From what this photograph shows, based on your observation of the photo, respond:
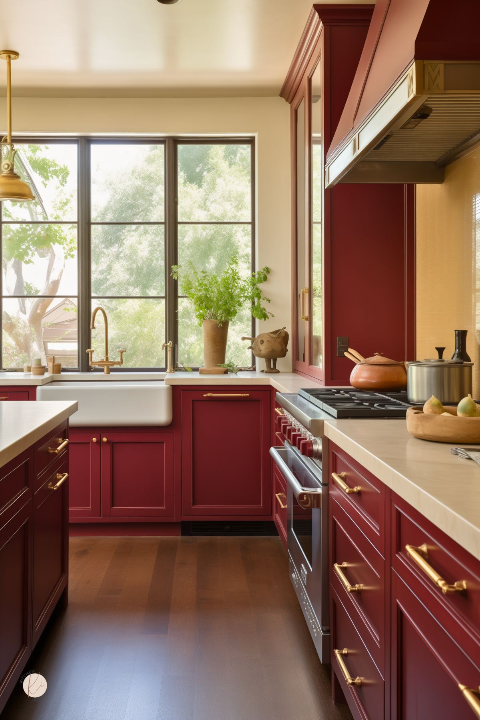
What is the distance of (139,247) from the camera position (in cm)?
433

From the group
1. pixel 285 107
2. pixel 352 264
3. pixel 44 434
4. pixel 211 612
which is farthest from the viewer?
pixel 285 107

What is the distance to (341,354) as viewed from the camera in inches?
121

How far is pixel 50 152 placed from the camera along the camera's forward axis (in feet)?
14.1

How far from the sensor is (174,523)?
12.1 ft

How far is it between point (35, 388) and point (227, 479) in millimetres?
1277

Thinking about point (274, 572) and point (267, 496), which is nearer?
point (274, 572)

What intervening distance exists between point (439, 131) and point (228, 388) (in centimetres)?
199

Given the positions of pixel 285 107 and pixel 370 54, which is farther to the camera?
pixel 285 107

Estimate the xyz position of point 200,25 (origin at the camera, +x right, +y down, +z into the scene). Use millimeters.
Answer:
(-210, -1791, 3246)

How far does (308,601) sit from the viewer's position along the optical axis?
7.27 feet

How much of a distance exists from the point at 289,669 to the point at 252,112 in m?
3.48

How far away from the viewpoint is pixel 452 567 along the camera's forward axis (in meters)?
0.97

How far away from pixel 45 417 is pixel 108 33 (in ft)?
7.62

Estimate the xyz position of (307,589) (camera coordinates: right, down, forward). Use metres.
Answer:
(0.25, 0.84, 2.23)

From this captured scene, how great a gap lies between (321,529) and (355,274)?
1540 millimetres

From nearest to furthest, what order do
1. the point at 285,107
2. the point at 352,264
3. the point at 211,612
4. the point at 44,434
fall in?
the point at 44,434 → the point at 211,612 → the point at 352,264 → the point at 285,107

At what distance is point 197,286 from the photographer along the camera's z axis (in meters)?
4.15

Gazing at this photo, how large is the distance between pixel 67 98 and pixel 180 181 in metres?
0.94

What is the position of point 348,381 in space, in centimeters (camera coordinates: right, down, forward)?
(55, 11, 309)

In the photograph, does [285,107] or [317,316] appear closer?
[317,316]

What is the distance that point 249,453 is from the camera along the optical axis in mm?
3627

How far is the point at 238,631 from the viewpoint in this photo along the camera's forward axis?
2406 mm
